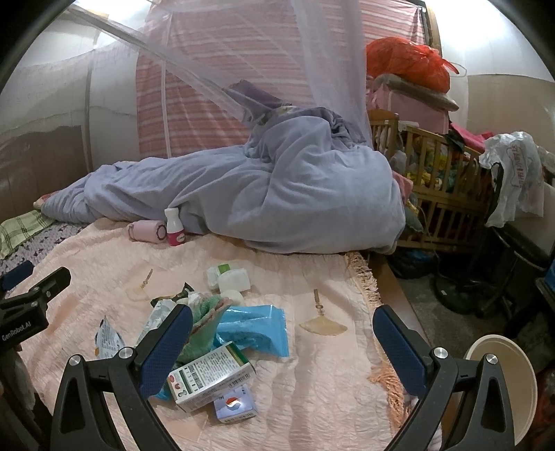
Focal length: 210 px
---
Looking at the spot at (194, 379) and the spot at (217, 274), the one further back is the spot at (217, 274).
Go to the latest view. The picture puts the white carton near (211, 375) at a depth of twenty-one centimetres.
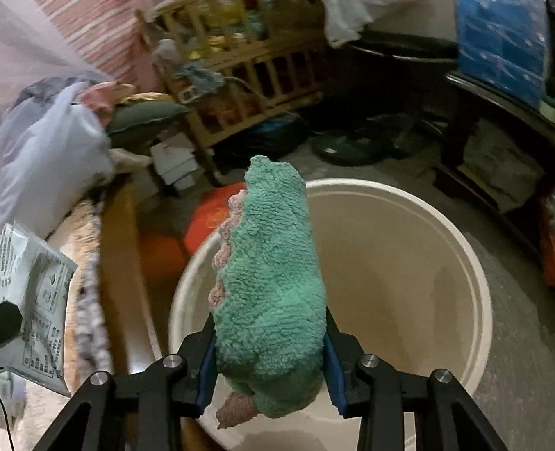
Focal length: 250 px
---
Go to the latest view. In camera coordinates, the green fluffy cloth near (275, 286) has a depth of ten centimetres.
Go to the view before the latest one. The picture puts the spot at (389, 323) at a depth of eight centimetres.
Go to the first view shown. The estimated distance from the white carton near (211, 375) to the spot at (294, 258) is thirty centimetres.
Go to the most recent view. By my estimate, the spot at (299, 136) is one hundred fourteen centimetres from the camera.
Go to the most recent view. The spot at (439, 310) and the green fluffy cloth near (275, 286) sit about twenty-one centimetres from each other.
